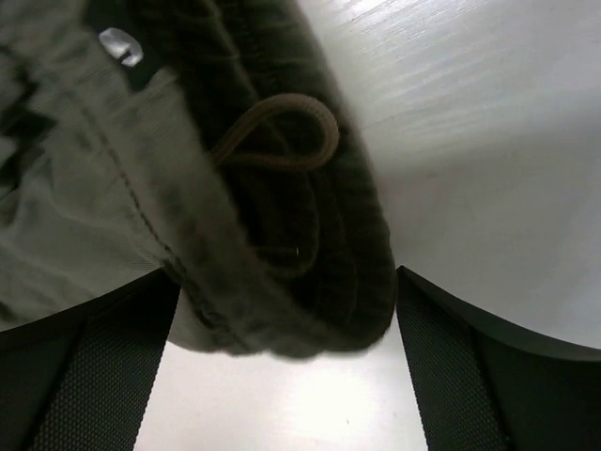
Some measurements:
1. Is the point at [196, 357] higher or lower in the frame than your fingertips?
lower
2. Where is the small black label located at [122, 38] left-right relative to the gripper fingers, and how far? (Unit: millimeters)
left by 48
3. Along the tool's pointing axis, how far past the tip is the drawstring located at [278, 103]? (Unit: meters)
0.031
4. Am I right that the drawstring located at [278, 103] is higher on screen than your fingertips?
yes
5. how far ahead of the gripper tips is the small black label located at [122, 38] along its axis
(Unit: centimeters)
3.3
